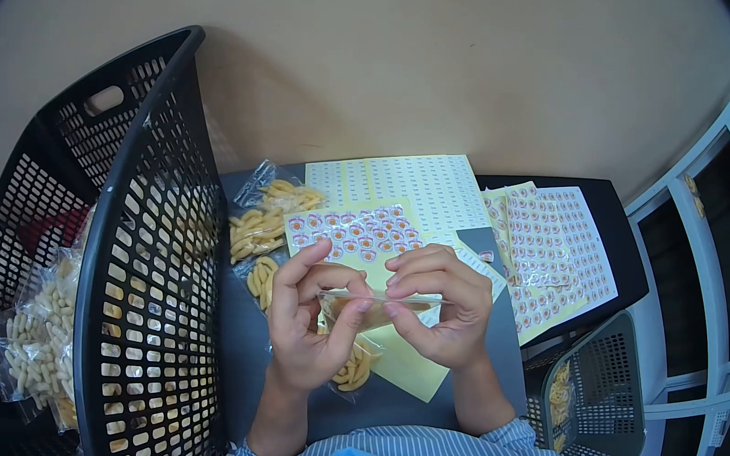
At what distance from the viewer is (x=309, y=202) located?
451 millimetres

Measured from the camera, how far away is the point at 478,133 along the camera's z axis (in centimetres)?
52.0

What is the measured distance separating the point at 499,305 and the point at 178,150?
49.1cm

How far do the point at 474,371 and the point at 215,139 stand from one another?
493mm

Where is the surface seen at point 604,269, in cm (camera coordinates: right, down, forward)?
(62.8, 10.3, 52.7)

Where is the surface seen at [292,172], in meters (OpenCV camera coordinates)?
(-0.130, -0.102, 0.492)

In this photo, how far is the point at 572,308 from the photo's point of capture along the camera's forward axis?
0.477 metres

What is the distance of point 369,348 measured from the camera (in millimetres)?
360

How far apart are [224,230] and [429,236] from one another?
0.342m

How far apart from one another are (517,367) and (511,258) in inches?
9.01

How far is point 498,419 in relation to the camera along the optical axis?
250 millimetres

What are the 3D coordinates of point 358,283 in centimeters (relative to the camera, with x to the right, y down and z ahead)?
(-0.4, 3.6, 17.8)

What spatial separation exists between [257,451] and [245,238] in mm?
306

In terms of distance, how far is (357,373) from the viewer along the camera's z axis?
0.343 metres

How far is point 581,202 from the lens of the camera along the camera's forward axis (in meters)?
0.613

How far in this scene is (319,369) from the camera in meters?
0.180

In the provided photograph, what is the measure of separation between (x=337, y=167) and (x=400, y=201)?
0.132m

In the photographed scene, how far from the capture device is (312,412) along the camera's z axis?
0.325 m
